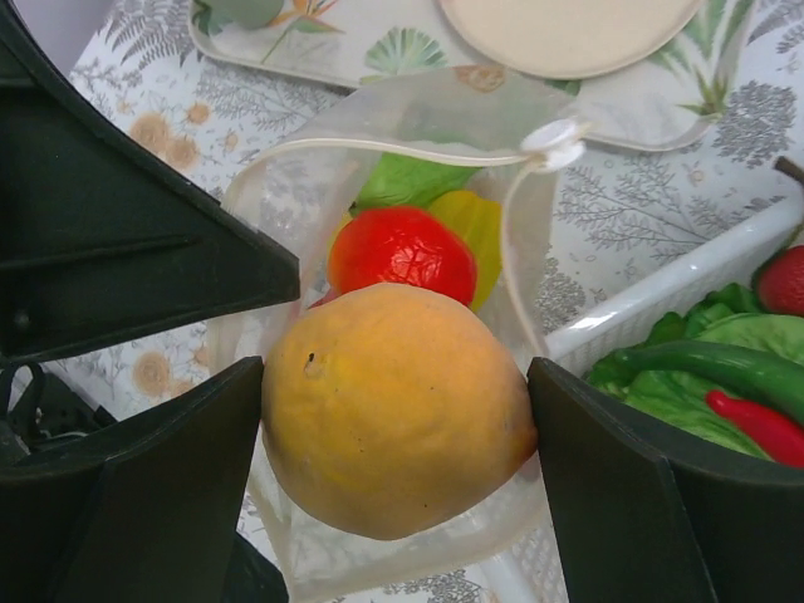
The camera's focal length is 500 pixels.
From the jaws, the red chilli is off to the right as seen in the photo.
The horizontal direction the red chilli must move in the image to reach the yellow-orange fruit at (391, 403) is left.
the red chilli is the destination; in depth from the camera, the yellow-orange fruit at (391, 403) goes farther
